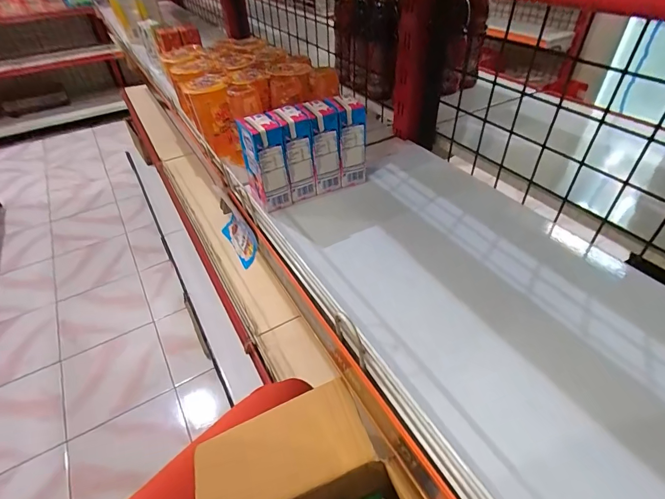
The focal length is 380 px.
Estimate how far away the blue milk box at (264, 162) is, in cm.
48.6
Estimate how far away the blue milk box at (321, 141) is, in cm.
51.1
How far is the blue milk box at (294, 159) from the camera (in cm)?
50.0
